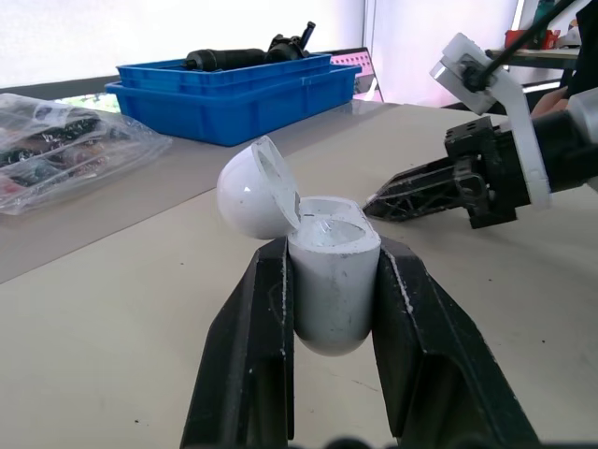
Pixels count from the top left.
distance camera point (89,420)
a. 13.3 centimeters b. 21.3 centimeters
a. 13.3 centimeters

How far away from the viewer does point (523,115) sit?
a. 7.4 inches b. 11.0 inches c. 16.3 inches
a. 7.4 inches

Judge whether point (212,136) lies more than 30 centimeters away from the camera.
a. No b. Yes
b. Yes

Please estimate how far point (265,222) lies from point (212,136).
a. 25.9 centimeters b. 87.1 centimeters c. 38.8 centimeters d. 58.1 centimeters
c. 38.8 centimeters

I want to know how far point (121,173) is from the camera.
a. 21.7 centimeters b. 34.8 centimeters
b. 34.8 centimeters

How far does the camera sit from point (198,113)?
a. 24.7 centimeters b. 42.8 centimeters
b. 42.8 centimeters

